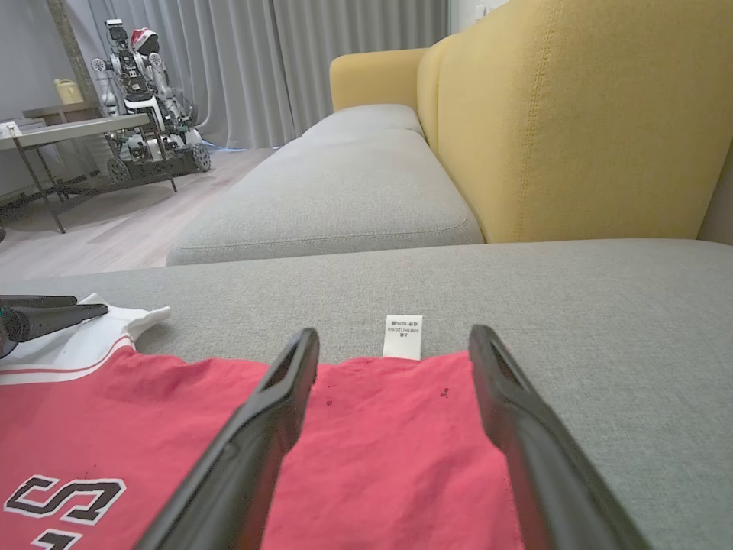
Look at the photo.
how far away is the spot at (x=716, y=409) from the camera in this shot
around 19.8cm

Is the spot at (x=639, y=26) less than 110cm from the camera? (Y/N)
Y

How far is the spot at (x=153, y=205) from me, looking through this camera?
around 224.1cm

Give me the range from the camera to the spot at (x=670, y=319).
around 27.4cm

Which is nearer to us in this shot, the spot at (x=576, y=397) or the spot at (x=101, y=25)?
the spot at (x=576, y=397)

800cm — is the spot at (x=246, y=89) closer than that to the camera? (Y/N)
Y

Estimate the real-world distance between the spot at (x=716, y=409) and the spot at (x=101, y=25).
around 458.1cm

